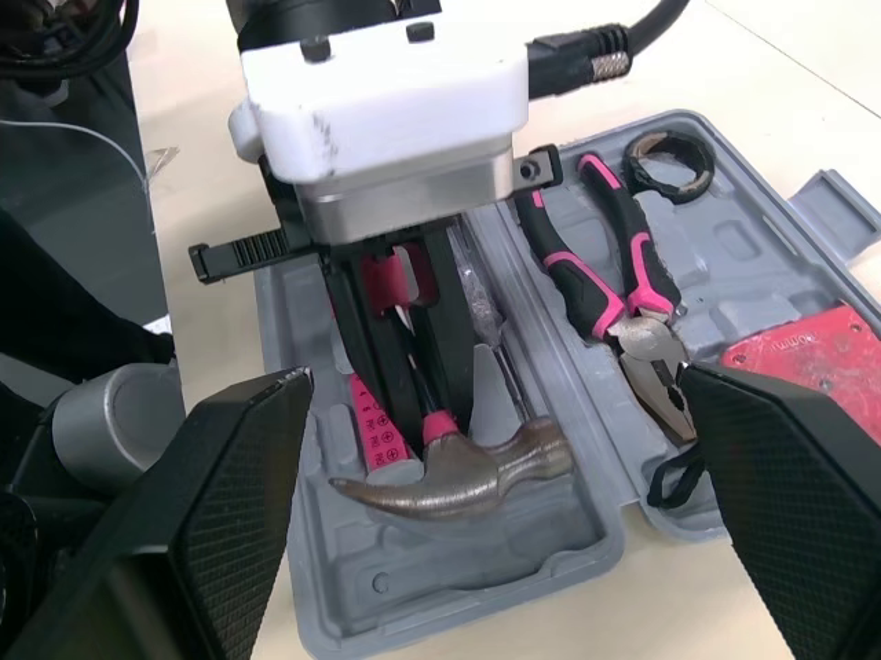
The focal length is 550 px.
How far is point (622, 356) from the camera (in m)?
0.223
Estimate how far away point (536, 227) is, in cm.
25.9
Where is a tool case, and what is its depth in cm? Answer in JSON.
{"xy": [757, 261], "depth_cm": 24.1}
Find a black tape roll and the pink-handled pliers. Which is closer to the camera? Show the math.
Black tape roll: at (693, 151), depth ≈ 28.0 cm
Pink-handled pliers: at (631, 326), depth ≈ 22.8 cm
Depths: 22.8 < 28.0
Answer: pink-handled pliers
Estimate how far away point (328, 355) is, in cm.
25.7
